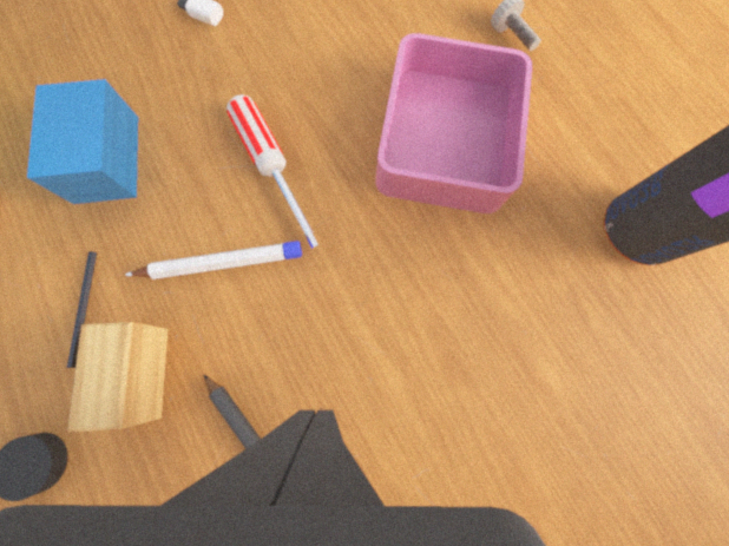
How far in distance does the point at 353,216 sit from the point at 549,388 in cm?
16.4

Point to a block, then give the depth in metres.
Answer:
[118,376], 0.183 metres

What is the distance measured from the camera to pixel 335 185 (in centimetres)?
25.6

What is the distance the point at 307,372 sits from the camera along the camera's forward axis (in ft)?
0.74

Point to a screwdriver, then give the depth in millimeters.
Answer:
(266, 153), 239 millimeters

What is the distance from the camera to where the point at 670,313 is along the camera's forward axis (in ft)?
0.79

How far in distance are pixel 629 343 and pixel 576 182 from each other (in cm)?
11.3

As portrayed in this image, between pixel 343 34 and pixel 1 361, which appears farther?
pixel 343 34

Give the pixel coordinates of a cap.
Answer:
(28, 466)

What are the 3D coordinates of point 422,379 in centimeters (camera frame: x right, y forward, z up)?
(3.5, 22.6, -6.5)

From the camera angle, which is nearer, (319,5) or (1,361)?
(1,361)

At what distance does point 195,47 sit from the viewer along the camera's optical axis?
281 millimetres

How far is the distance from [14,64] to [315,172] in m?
0.24

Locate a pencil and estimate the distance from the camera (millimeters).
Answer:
[219, 261], 230 millimeters

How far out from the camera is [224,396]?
21.2 cm

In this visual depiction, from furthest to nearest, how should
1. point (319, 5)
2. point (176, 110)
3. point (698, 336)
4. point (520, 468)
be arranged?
1. point (319, 5)
2. point (176, 110)
3. point (698, 336)
4. point (520, 468)

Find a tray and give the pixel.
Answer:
(455, 124)

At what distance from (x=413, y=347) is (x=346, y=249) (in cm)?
7.7

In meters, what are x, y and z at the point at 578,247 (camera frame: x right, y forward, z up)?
(0.144, 0.249, 0.017)

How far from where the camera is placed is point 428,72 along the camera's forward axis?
275mm

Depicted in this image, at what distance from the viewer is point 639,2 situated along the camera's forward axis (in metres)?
0.30

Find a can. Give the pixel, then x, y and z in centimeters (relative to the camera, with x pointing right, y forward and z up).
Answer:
(682, 204), at (16.4, 19.1, 3.5)

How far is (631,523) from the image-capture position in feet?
0.69
